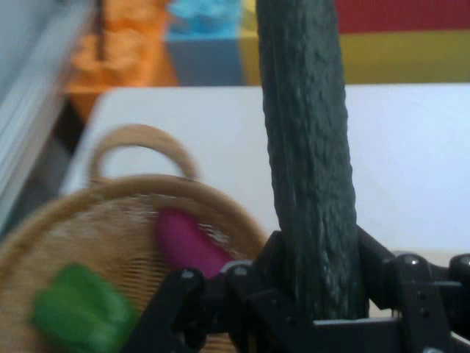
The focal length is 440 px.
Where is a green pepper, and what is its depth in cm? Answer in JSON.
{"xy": [81, 309], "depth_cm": 35.0}
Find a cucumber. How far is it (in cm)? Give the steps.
Location: (308, 147)
Edges: (270, 163), (349, 155)
Size in the image = √((349 - 270)² + (163 - 155)²) = 79 px
True size ≈ 2.8 cm
Depth = focal length · true size / size in the image = 440 · 2.8 / 79 = 15.6 cm
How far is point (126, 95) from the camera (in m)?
0.64
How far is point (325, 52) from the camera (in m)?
0.15
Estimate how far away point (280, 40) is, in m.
0.15
